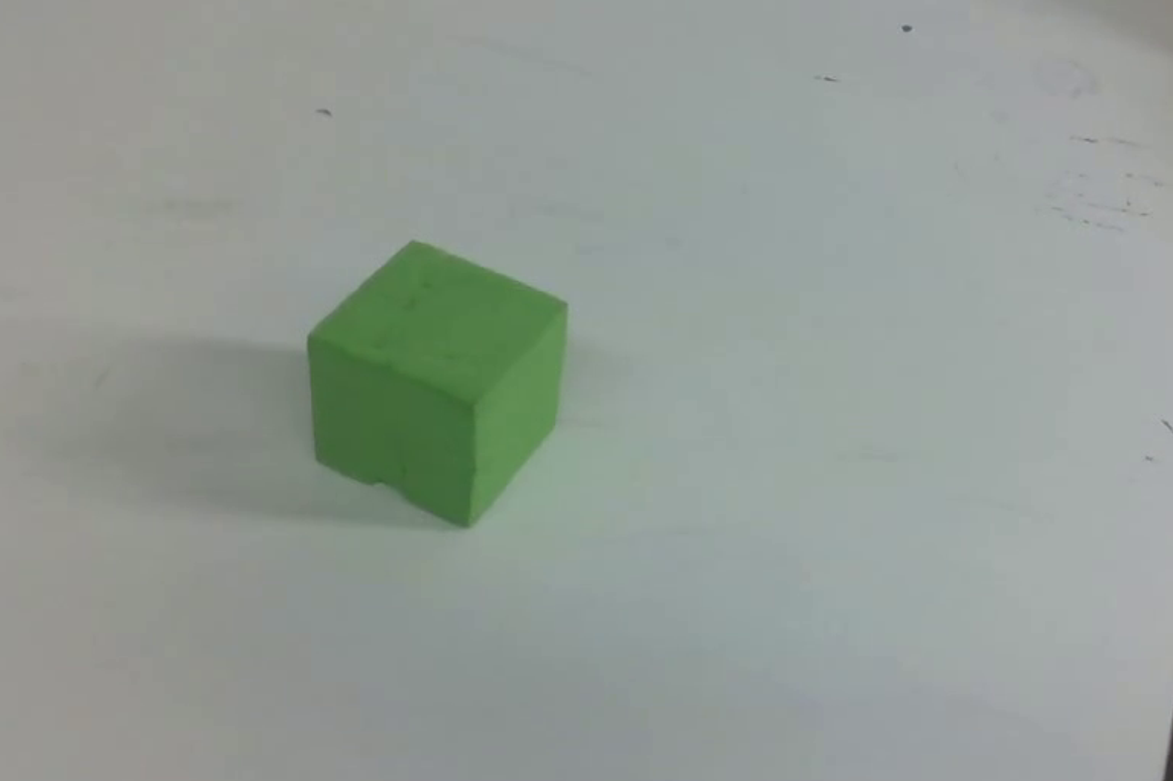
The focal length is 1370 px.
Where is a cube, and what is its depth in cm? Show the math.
Pixel: (438, 345)
Opposite edges: (385, 484), (482, 267)
Apparent size = sqrt((482 - 385)^2 + (484 - 267)^2) = 238 px
Actual size ≈ 4.6 cm
Depth = focal length * actual size / apparent size = 1370 * 4.6 / 238 = 26.5 cm
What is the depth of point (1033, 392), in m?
0.33
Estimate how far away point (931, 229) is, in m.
0.37
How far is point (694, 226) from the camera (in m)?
0.35
